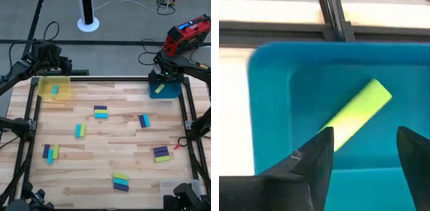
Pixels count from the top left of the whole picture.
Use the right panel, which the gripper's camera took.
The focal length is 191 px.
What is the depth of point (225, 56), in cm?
18.7
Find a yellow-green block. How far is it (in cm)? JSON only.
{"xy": [358, 112], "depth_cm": 18.4}
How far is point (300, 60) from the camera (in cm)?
17.1
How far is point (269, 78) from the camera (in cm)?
15.1
